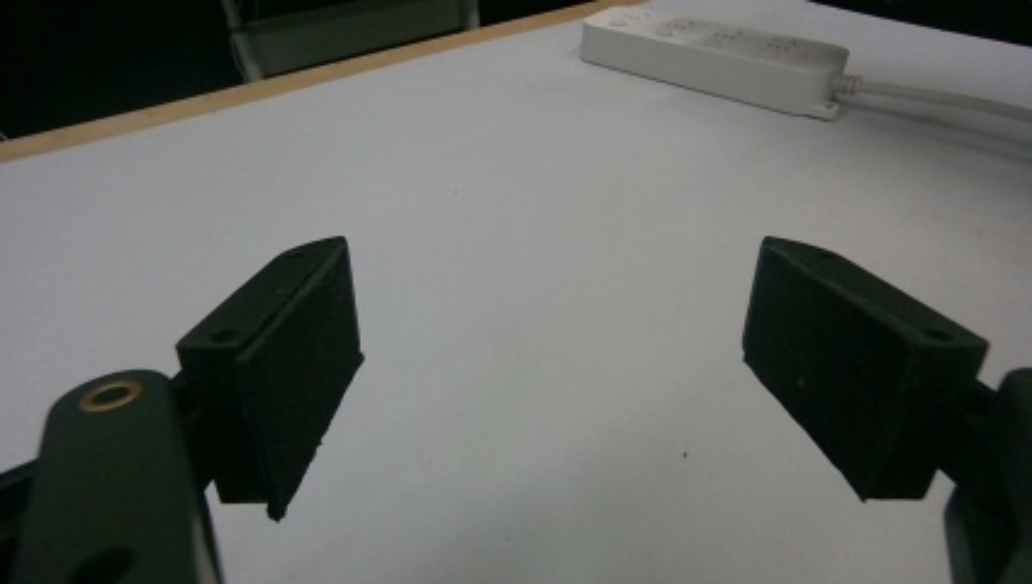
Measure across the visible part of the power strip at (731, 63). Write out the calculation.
Real size: about 19.8 cm
Opposite edges: (584, 34), (834, 84)
Size in pixels = sqrt((834 - 584)^2 + (84 - 34)^2) = 255 px
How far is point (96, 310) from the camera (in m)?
0.247
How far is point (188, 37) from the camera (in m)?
1.331
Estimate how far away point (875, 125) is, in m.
0.367
